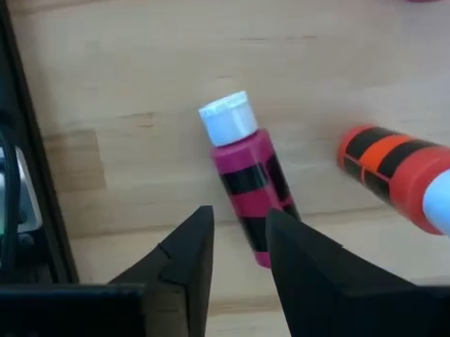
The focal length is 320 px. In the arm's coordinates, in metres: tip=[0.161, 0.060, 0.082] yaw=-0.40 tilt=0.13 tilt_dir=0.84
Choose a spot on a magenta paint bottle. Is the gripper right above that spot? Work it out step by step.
Magenta paint bottle: pixel (245, 161)
Going straight down, the gripper lands at: (226, 177)
Gap right in the picture ≈ 0.010 m
Gap up in the picture ≈ 0.010 m
Picture right, in the arm's axes = (cos(yaw), sin(yaw)) = (cos(-0.40), sin(-0.40)) = (0.921, -0.389)
Picture up, in the arm's axes = (-sin(yaw), cos(yaw)) = (0.389, 0.921)
Move = gap right · picture right + gap up · picture up = 0.010 · (0.921, -0.389) + 0.010 · (0.389, 0.921) = (0.013, 0.005) m
Goal = tip + move = (0.161, 0.060) + (0.013, 0.005) = (0.174, 0.065) m
Length of the move = √(0.013² + 0.005²) = 0.014 m
Lined up (within 0.02 m)? 0.014 < 0.02, so yes
